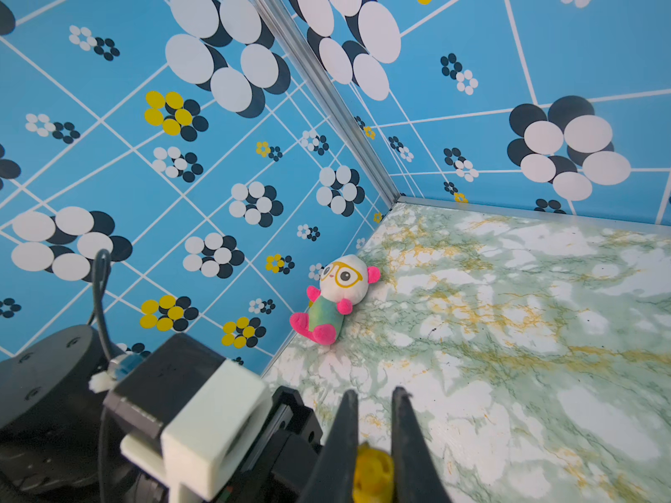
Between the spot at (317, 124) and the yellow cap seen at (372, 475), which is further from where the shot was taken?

The spot at (317, 124) is more distant.

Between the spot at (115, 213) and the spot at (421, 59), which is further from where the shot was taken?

The spot at (115, 213) is more distant.

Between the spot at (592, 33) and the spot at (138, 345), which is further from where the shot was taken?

The spot at (138, 345) is more distant.

